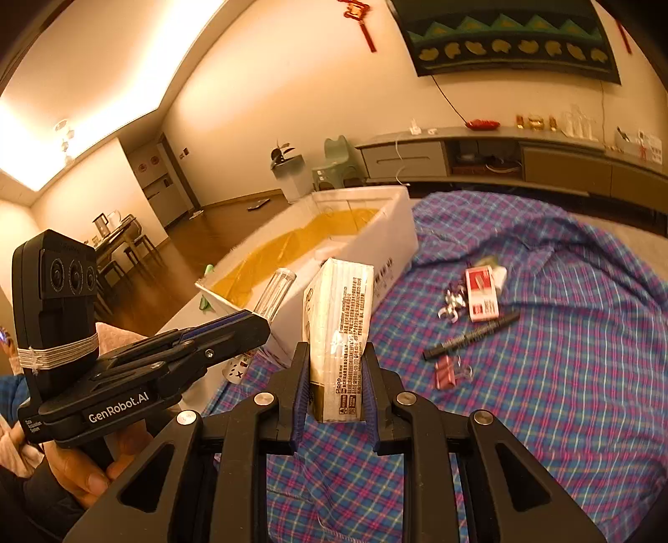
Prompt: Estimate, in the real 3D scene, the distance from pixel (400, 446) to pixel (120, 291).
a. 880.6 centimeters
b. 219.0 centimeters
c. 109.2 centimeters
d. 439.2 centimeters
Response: d

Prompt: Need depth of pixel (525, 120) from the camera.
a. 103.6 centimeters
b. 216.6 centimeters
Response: a

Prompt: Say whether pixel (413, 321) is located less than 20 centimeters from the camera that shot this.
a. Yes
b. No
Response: b

